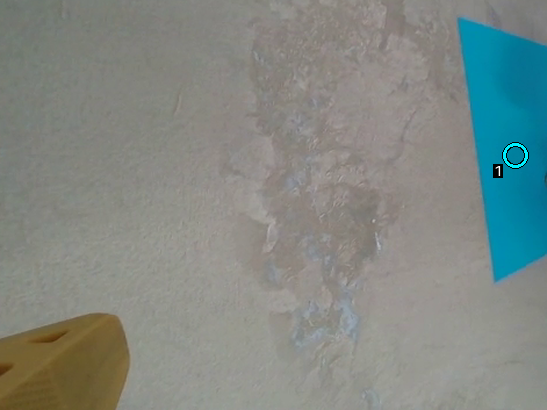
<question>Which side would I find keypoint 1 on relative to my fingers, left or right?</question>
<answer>right</answer>
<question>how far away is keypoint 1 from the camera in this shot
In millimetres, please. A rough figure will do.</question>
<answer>375</answer>
